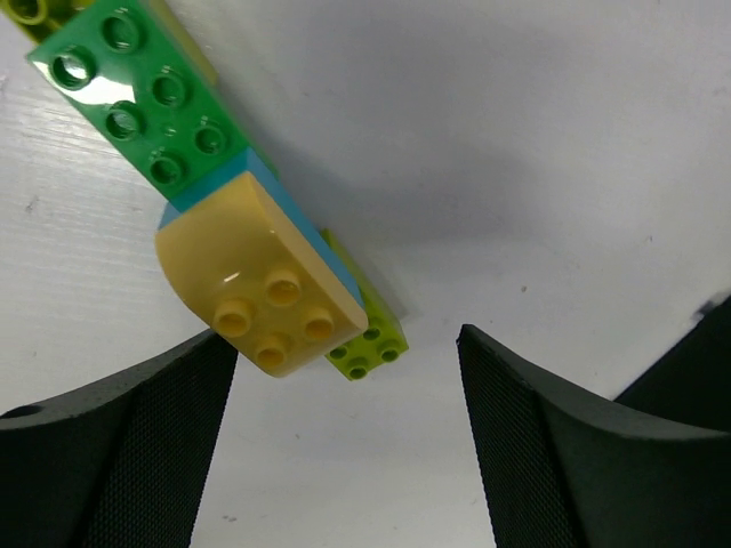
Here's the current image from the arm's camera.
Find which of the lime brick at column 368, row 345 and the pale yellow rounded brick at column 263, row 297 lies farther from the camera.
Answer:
the lime brick
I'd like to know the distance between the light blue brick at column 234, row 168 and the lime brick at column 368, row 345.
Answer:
0.096 m
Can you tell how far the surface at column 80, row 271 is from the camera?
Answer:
0.174 m
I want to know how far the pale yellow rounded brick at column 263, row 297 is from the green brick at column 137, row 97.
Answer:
0.061 m
